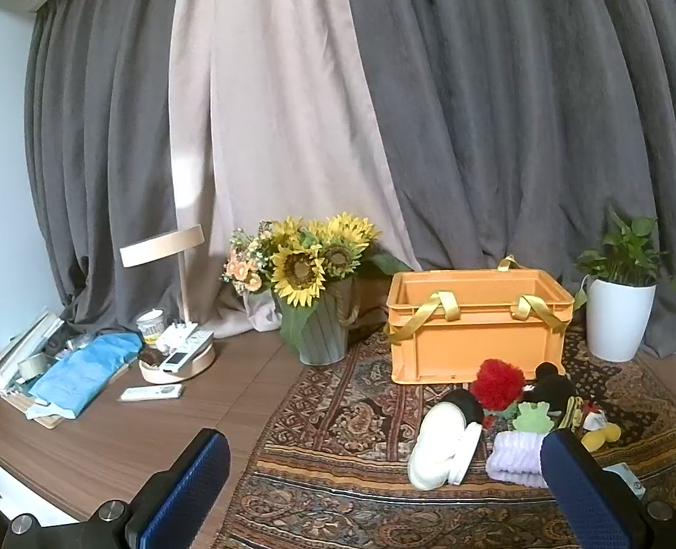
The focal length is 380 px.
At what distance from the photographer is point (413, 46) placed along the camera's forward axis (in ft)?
1.998

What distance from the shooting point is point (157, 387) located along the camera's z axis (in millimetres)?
668

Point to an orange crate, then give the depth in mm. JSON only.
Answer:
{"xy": [474, 330], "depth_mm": 544}

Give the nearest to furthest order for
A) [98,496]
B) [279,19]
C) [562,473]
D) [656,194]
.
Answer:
[562,473], [98,496], [656,194], [279,19]

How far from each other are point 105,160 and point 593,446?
1.187 meters

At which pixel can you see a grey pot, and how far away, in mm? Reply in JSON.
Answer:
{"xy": [315, 300], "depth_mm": 589}

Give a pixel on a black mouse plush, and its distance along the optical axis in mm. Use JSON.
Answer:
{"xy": [551, 386], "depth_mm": 448}

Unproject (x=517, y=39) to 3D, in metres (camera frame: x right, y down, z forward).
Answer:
(0.314, -0.460, 0.551)

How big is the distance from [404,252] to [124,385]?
68.5 cm

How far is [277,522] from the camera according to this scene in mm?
348

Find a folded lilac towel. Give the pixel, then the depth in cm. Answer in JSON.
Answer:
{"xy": [514, 455], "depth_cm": 34.7}

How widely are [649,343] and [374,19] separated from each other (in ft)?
2.861

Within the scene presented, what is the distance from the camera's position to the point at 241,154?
766mm

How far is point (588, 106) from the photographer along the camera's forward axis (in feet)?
1.829

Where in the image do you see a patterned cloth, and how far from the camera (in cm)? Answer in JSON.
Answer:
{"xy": [364, 527], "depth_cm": 32.9}

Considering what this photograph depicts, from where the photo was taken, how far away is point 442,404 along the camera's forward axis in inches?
15.62

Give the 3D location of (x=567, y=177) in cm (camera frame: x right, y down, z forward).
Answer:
(46.9, -22.0, 66.7)

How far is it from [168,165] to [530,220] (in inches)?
32.61

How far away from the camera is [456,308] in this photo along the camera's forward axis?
524 mm

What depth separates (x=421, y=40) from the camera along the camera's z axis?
60.5cm

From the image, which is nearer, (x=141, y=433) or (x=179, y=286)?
(x=141, y=433)

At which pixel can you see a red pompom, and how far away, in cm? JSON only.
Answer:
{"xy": [499, 382], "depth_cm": 46.1}
